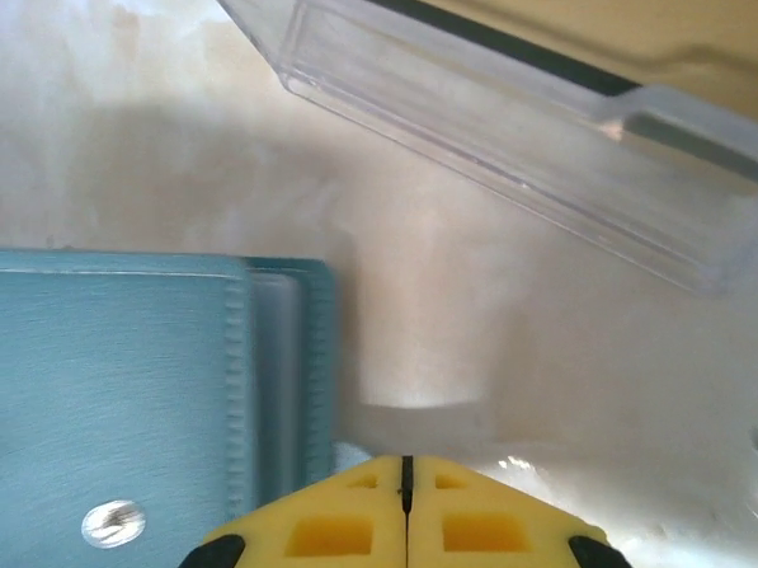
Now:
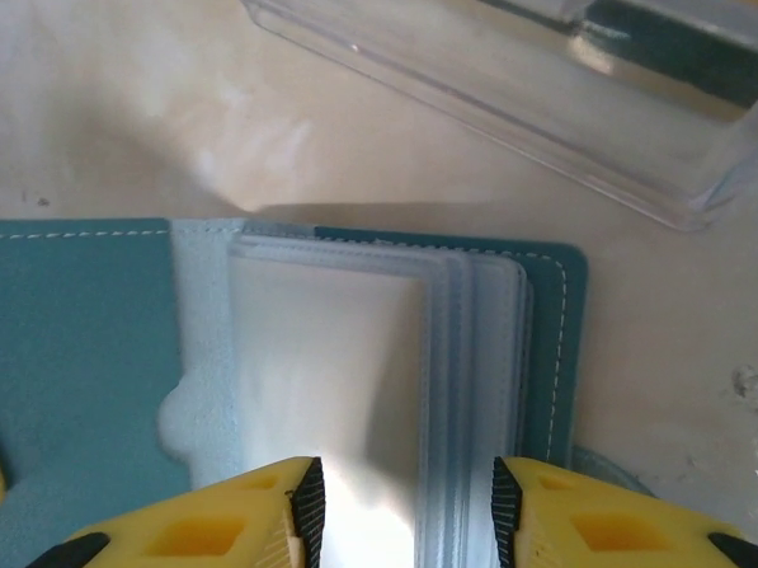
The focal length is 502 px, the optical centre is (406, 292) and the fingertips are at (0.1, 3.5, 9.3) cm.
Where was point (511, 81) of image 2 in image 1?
[535, 154]
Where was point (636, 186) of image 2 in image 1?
[655, 254]
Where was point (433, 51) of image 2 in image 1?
[461, 125]
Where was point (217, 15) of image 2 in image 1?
[248, 79]
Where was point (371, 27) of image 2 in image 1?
[400, 99]
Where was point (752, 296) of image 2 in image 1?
out of view
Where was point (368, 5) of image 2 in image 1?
[397, 78]
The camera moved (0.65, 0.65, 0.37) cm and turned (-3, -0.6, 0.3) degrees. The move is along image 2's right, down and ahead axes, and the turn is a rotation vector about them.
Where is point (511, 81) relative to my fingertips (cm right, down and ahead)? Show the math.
Same point in image 1: (535, 154)
Lens distortion: small
Corrected for the turn = (535, 154) rotated by (3, 0.6, -0.3) degrees = (542, 124)
Shift in y = 124 − 81 = 43 px
Pixels from centre = 124 − 292 = -168 px
Depth = (focal length × move down − pixels from centre × move ahead) ÷ shift = (502 × 0.65 − (-168) × 0.37) ÷ 43 = (326.3 − (-62.16)) ÷ 43 = 388.46 ÷ 43 = 9.0 cm
Right of the camera = (x − centre x) × depth ÷ focal length = (511 − 406) × 9.0 ÷ 502 = 1.9 cm
Down from the camera = (y − centre y) × depth ÷ focal length = (81 − 292) × 9.0 ÷ 502 = -3.8 cm
Offset = (right, down, depth) − fingertips = (1.9, -3.8, 9.0) − (0.1, 3.5, 9.3) = (1.8, -7.3, -0.3) cm
Between the fingers? no
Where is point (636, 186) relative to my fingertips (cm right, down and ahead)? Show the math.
Same point in image 1: (655, 254)
Lens distortion: small
Corrected for the turn = (655, 254) rotated by (3, 0.6, -0.3) degrees = (663, 226)
Shift in y = 226 − 186 = 40 px
Pixels from centre = 226 − 292 = -66 px
Depth = (focal length × move down − pixels from centre × move ahead) ÷ shift = (502 × 0.65 − (-66) × 0.37) ÷ 40 = (326.3 − (-24.42)) ÷ 40 = 350.72 ÷ 40 = 8.8 cm
Right of the camera = (x − centre x) × depth ÷ focal length = (636 − 406) × 8.8 ÷ 502 = 4.0 cm
Down from the camera = (y − centre y) × depth ÷ focal length = (186 − 292) × 8.8 ÷ 502 = -1.9 cm
Offset = (right, down, depth) − fingertips = (4.0, -1.9, 8.8) − (0.1, 3.5, 9.3) = (3.9, -5.4, -0.5) cm
Between the fingers? no
